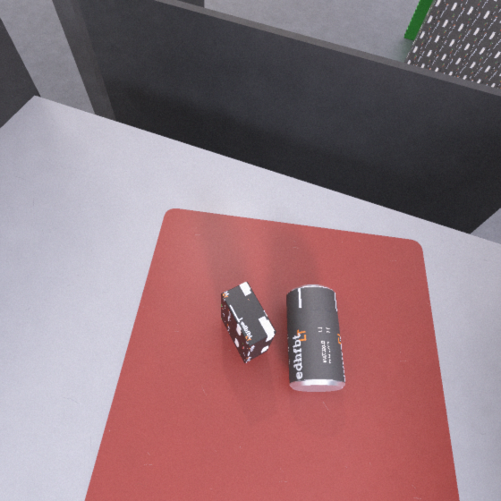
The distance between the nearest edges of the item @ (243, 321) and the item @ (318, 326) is 2.3cm.
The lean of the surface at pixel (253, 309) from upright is 90°.
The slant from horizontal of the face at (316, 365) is 13°.
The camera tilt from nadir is 29°.
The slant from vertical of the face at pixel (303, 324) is 56°.
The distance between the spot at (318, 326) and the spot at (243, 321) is 9.5cm.
